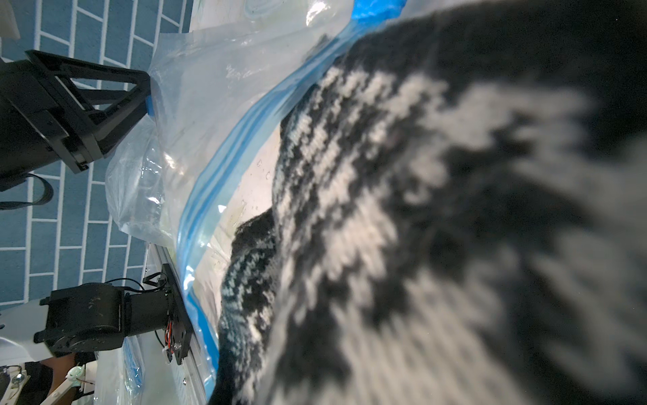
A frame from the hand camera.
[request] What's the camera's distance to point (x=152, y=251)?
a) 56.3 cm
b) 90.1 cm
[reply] a) 56.3 cm
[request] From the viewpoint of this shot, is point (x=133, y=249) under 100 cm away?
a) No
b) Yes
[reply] b) Yes
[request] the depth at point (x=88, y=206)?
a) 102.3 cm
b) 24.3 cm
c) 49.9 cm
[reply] c) 49.9 cm
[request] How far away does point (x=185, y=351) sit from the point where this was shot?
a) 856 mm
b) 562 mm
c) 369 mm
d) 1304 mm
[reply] c) 369 mm
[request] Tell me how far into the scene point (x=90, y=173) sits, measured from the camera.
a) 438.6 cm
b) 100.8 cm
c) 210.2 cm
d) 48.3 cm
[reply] d) 48.3 cm
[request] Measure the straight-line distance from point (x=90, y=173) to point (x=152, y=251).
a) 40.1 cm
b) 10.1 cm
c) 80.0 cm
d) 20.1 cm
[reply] d) 20.1 cm
